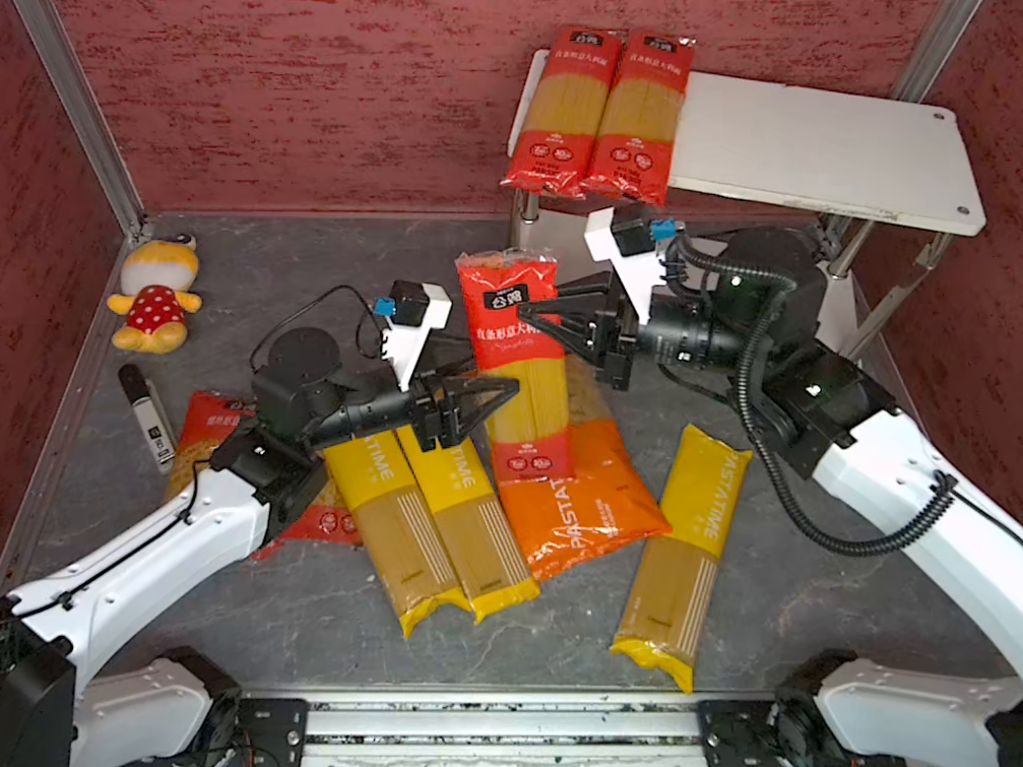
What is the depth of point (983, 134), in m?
0.94
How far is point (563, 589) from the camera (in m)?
0.86
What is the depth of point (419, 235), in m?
1.21
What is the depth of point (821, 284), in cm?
51.0
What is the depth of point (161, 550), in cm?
50.4
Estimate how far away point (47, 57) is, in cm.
100.3
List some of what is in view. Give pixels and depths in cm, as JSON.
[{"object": "red macaroni bag", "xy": [321, 515], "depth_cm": 87.2}, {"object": "yellow plush toy red dress", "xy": [156, 299], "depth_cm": 104.4}, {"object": "white two-tier metal shelf", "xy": [836, 158], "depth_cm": 132.7}]
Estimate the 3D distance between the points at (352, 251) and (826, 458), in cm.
82.2
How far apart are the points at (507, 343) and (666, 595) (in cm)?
39.6
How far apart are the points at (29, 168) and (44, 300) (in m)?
0.18
